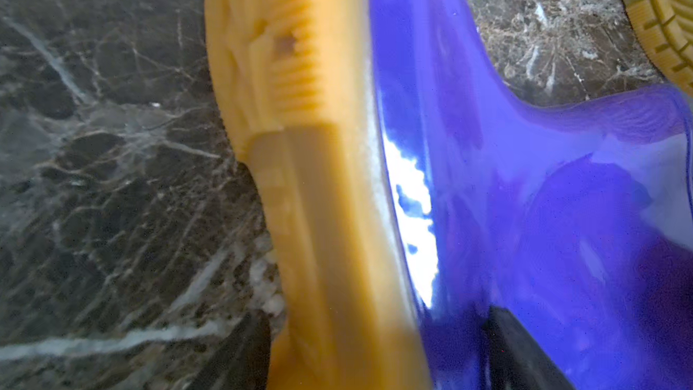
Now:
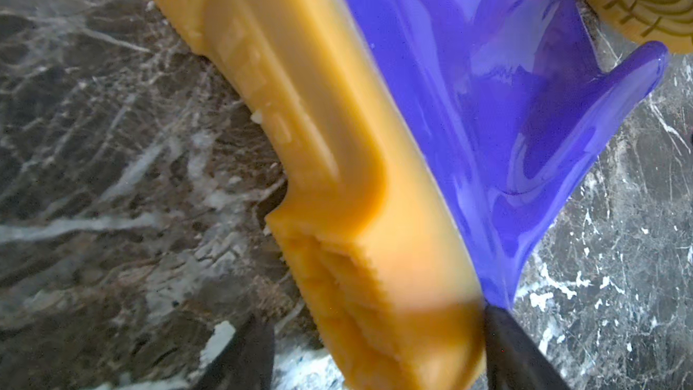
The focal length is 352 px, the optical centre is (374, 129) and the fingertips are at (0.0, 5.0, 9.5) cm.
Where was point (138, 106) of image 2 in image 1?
[208, 213]
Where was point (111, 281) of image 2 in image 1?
out of view
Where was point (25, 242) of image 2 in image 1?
[104, 355]
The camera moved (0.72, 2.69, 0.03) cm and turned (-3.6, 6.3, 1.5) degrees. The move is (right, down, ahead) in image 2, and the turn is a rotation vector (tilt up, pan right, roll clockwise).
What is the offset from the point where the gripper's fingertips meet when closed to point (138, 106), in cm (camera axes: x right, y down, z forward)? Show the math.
In image 1: (208, 213)
Lens distortion: small
With the camera's turn undone = (208, 213) rotated by (3.6, -6.3, -1.5) degrees = (163, 199)
Parallax in y = 199 − 106 = 93 px
Pixels from centre = 199 − 129 = 70 px
Depth = (focal length × move down − pixels from centre × move ahead) / parallax = (352 × 2.69 − 70 × 0.03) / 93 = (946.88 − 2.1) / 93 = 944.78 / 93 = 10.2 cm
Right of the camera = (x − centre x) × depth / focal length = (138 − 374) × 10.2 / 352 = -6.8 cm
Down from the camera = (y − centre y) × depth / focal length = (106 − 129) × 10.2 / 352 = -0.7 cm
From the fingertips = (right, down, depth) − fingertips = (-6.8, -0.7, 10.2) − (0.0, 5.0, 9.5) = (-6.8, -5.7, 0.7) cm
Is that point where the fingertips would close? no
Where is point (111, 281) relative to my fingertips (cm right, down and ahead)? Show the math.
In image 1: out of view, so can't triangulate
Depth ≈ 9.8 cm
Right of the camera ≈ -7.4 cm
Down from the camera ≈ 4.0 cm
From the fingertips = (right, down, depth) − fingertips = (-7.4, 4.0, 9.8) − (0.0, 5.0, 9.5) = (-7.4, -1.0, 0.3) cm
Is that point where the fingertips would close? no
